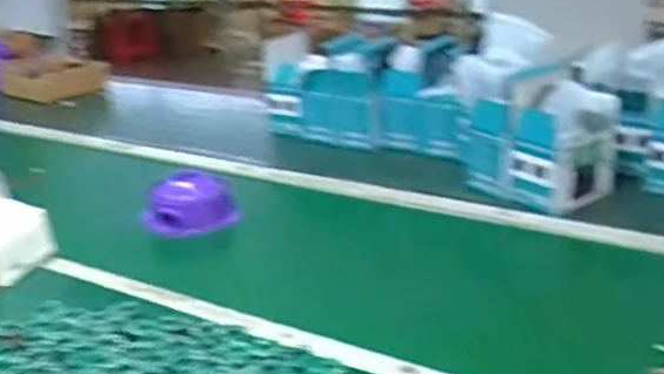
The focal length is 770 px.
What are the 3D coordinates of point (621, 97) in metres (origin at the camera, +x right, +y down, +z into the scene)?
(0.472, -0.146, 1.255)

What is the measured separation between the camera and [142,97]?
205.7 cm

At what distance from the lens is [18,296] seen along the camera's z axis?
0.978m

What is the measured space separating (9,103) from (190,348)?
1534 mm

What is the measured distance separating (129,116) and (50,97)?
0.699ft

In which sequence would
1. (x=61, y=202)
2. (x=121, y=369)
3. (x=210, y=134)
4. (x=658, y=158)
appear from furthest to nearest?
(x=210, y=134) > (x=61, y=202) > (x=658, y=158) > (x=121, y=369)

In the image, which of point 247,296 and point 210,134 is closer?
point 247,296

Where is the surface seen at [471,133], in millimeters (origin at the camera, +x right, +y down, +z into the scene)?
(244, -95, 1348)

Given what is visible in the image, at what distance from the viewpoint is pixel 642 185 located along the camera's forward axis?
1270 millimetres

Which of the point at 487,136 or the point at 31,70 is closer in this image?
the point at 487,136

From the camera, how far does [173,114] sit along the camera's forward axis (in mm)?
2006

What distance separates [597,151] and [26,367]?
0.878 metres

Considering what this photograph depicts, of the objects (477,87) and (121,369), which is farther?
(477,87)

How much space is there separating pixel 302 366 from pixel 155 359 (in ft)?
0.509

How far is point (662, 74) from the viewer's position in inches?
53.41

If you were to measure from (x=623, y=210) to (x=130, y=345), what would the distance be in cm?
85.0

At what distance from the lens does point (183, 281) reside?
131.8 centimetres

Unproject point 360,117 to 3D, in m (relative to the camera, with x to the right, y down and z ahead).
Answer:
(0.055, -0.136, 1.514)

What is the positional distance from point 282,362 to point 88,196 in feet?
2.481

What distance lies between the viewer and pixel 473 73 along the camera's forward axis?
4.083 feet

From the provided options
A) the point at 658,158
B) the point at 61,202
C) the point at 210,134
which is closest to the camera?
the point at 658,158

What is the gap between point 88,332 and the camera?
0.855 meters

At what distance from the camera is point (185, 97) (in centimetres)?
201.7
